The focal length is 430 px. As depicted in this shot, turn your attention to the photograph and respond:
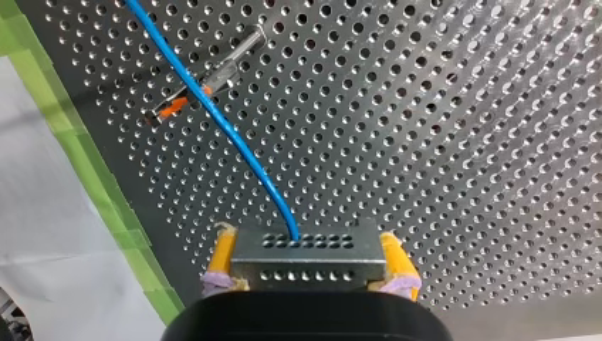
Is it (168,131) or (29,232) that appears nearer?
(168,131)

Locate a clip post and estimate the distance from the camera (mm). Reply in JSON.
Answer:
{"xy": [212, 77], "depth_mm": 228}

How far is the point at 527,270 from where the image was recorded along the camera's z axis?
427 mm

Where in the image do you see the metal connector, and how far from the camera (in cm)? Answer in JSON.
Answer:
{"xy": [334, 267], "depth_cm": 11.1}

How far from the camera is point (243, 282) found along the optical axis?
0.377 ft

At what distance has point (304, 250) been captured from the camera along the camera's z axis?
0.113 m

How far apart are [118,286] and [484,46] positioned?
0.488 m

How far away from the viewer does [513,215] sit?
1.306ft

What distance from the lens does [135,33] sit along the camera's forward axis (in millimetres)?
367

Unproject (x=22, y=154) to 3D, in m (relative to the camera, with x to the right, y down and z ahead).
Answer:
(-0.302, -0.030, 0.461)

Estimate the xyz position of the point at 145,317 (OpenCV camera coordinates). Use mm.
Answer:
(-206, 177, 563)

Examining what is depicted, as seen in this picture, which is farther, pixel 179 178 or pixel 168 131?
pixel 179 178

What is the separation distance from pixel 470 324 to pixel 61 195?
0.478m

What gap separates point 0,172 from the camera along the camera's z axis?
1.587 feet

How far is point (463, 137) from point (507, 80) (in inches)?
2.20

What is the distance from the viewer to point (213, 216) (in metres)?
0.459

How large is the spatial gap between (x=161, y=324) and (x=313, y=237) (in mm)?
515

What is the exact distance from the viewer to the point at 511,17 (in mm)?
315

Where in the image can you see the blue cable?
(222, 121)
